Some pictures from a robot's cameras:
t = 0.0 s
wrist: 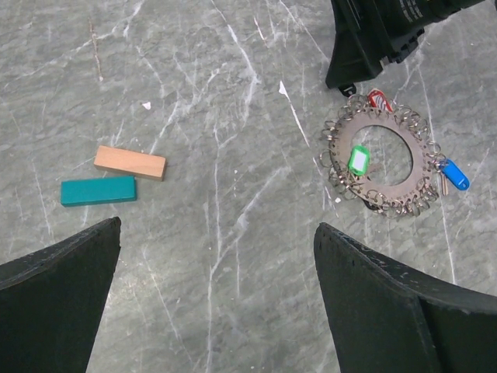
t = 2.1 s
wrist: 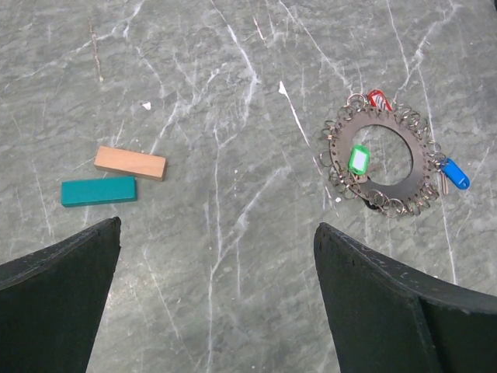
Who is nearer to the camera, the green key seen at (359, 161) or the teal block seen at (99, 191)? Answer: the teal block
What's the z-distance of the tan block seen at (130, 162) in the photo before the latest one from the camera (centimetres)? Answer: 36.3 cm
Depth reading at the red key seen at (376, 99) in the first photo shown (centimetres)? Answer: 46.6 cm
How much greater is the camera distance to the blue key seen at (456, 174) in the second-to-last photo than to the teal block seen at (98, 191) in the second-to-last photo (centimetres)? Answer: 10.1 cm
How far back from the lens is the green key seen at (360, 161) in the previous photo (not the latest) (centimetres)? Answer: 42.5 cm
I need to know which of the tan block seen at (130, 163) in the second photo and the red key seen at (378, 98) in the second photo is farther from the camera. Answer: the red key
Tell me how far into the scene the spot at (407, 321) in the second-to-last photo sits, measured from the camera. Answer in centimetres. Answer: 7.3 cm
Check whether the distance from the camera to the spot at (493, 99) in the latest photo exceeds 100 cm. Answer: nope
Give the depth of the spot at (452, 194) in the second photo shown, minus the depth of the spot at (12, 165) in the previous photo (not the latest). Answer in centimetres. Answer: 9.2 cm
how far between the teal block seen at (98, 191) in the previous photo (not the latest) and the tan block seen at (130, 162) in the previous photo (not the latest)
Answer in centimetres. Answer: 4.5 cm
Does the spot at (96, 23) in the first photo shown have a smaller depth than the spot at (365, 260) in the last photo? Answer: nope
